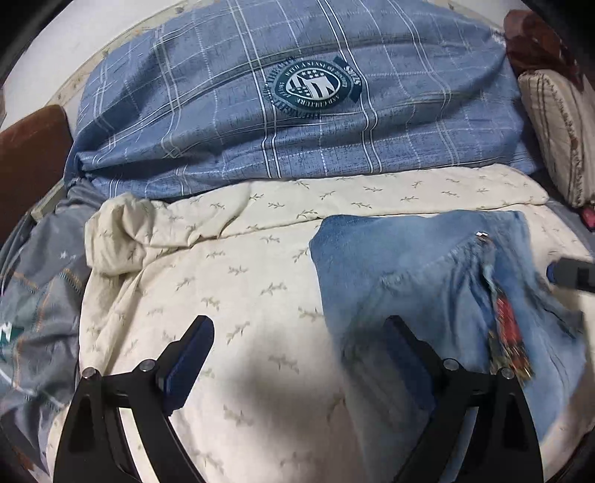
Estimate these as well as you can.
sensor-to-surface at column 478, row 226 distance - 0.144 m
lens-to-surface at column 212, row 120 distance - 0.281 m
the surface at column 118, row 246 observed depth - 0.235 m
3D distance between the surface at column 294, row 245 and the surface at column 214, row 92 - 0.302 m
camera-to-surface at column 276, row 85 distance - 0.292 m
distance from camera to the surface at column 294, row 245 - 0.256 m
